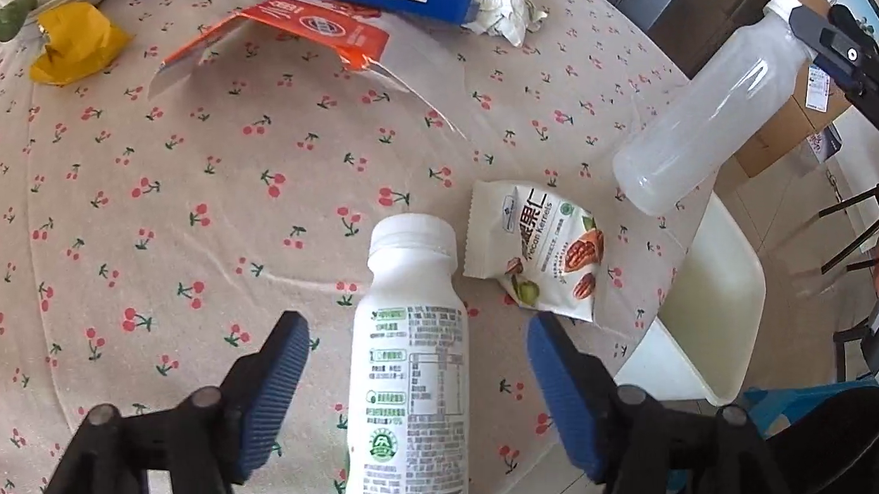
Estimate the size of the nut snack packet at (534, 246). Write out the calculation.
Real span: about 6.8 cm
Edges: (525, 308), (543, 187)
Span in pixels = sqrt((543 - 525)^2 + (308 - 187)^2) = 122 px
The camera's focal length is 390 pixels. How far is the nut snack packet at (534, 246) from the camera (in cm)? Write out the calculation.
Distance from the camera = focal length * real span / span in pixels = 390 * 6.8 / 122 = 21.7 cm
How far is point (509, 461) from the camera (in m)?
0.17
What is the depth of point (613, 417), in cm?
6.9
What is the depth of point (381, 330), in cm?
13.8
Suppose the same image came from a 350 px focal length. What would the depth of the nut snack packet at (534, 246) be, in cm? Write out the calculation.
Distance from the camera = focal length * real span / span in pixels = 350 * 6.8 / 122 = 19.5 cm
